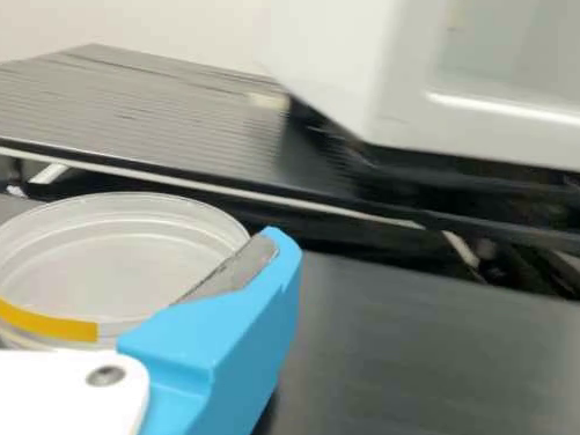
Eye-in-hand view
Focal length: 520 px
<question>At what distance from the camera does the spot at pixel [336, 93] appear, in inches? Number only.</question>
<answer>14.1</answer>
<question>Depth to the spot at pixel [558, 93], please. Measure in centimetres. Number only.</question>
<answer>55.0</answer>
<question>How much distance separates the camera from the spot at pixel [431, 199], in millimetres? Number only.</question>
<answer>362</answer>
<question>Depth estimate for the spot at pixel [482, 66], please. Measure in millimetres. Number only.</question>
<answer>615</answer>
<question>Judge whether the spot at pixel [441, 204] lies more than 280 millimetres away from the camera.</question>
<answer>yes</answer>
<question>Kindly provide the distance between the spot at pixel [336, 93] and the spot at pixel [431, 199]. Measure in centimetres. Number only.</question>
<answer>9.8</answer>
